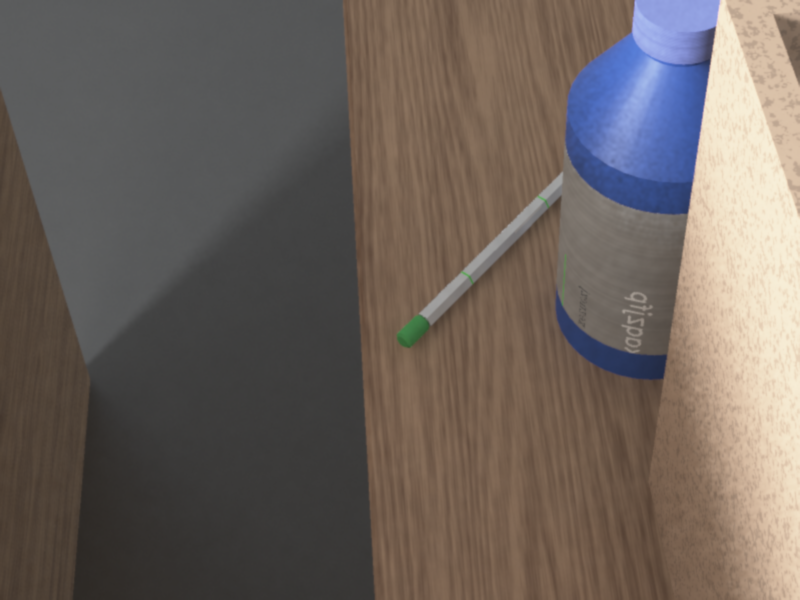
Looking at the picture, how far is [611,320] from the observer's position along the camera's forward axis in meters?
0.575

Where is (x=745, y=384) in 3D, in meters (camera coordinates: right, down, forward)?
(0.088, 0.022, 0.411)

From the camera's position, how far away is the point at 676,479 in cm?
51.5

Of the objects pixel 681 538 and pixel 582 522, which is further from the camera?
pixel 582 522

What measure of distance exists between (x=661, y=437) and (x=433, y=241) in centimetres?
14.8

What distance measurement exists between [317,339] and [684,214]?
1128 millimetres

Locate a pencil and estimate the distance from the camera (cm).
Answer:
[479,265], 62.4 cm

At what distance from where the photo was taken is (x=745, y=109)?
38.5 centimetres

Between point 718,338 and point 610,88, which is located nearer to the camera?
point 718,338

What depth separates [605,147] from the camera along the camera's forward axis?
0.520m

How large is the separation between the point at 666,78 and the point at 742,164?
0.390 ft

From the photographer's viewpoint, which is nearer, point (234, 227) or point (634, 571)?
point (634, 571)

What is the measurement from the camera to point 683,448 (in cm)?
49.9

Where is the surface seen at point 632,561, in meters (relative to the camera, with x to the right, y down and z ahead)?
(0.079, 0.089, 0.547)

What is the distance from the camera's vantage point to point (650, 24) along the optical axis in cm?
49.5

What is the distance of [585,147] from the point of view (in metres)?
0.526

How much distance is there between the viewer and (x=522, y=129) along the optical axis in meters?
0.681

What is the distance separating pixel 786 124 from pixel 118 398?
50.91 inches
